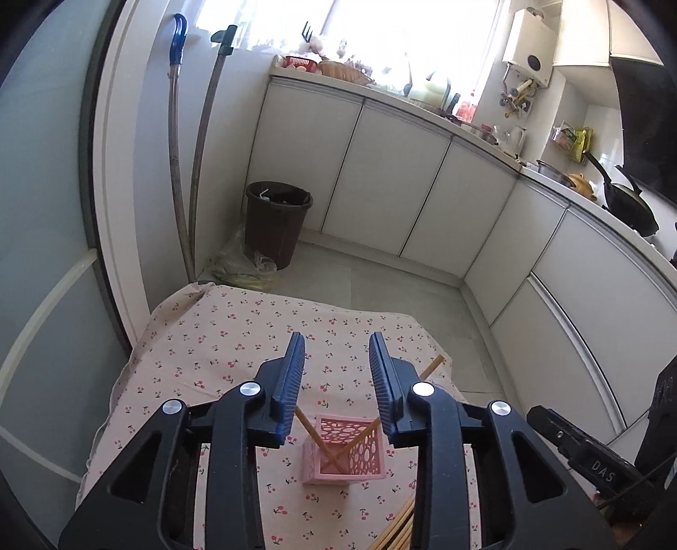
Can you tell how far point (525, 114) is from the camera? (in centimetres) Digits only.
115.9

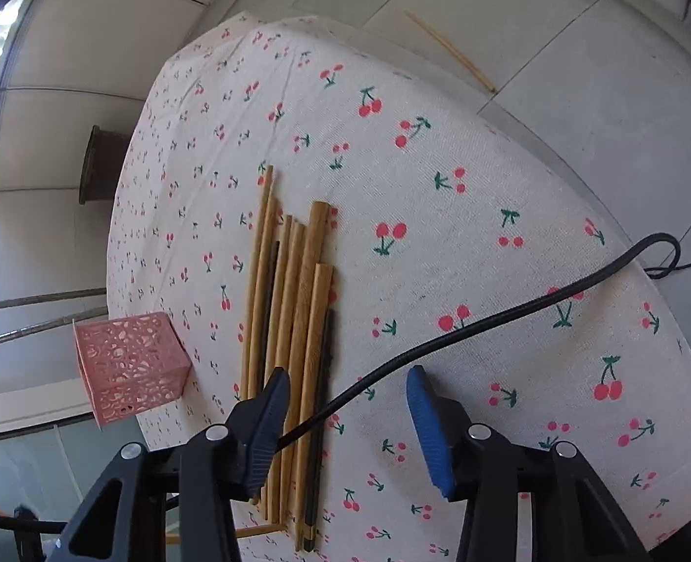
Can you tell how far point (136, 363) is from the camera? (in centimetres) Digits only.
20.3

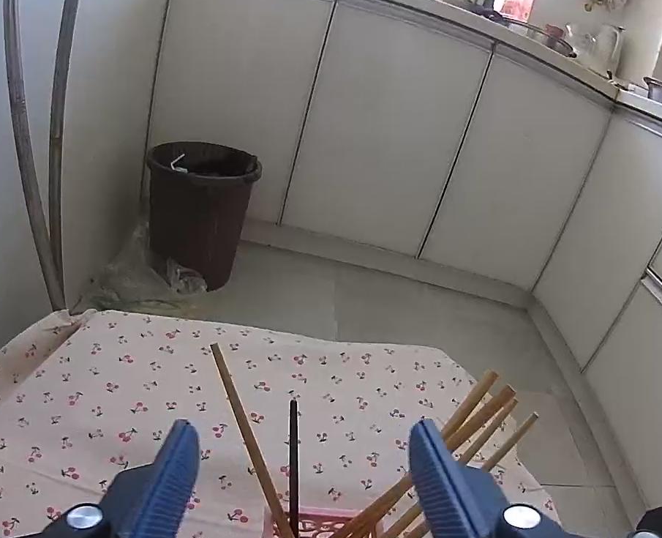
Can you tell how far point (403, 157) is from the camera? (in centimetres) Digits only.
113.1

